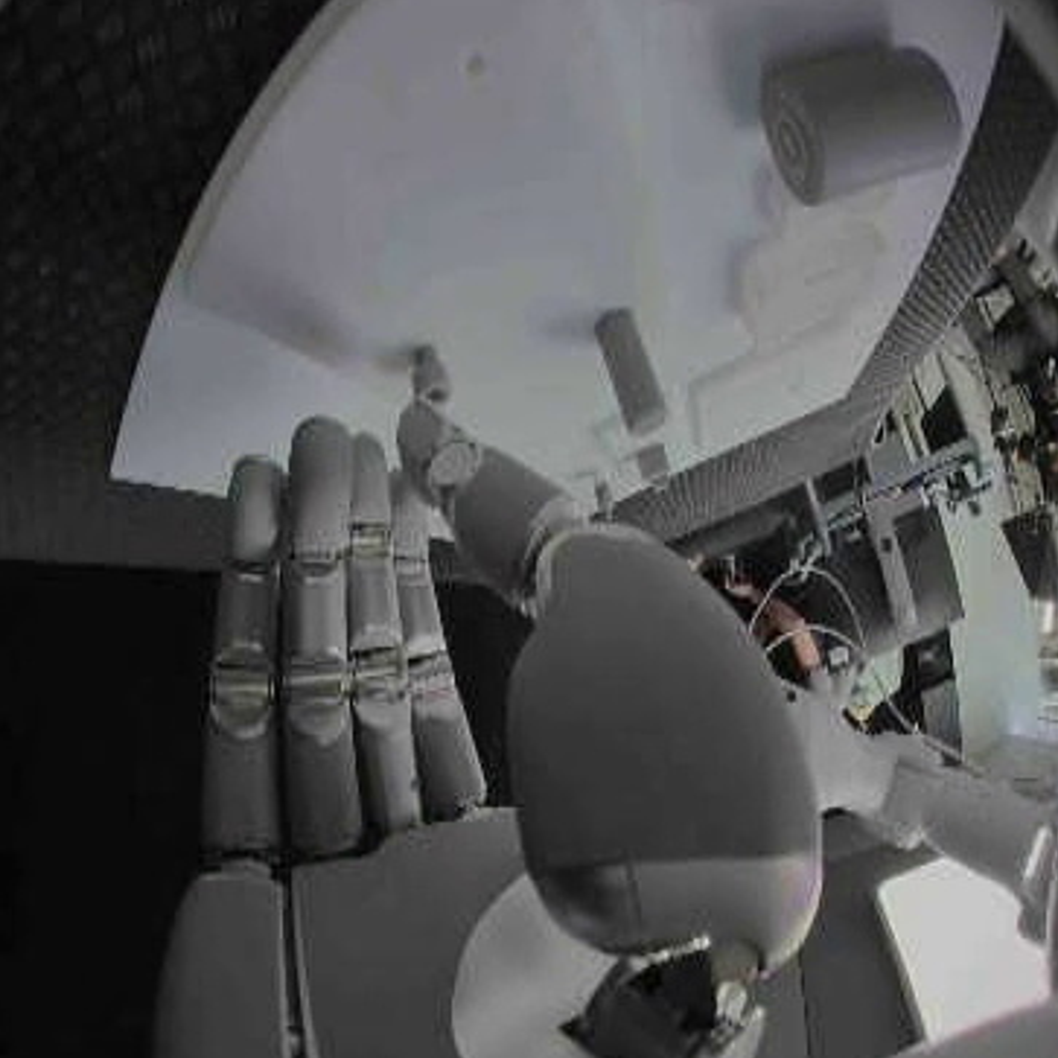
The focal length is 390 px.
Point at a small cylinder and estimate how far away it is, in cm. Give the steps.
Position in the image: (631, 368)
Opposite edges: (611, 312), (651, 433)
Apparent size = √((651 − 611)² + (433 − 312)²) = 127 px
Real size ≈ 4.2 cm
Distance = focal length × real size / apparent size = 390 × 4.2 / 127 = 12.9 cm
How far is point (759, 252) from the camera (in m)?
0.117
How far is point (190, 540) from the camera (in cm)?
21.5
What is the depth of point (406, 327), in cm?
11.8
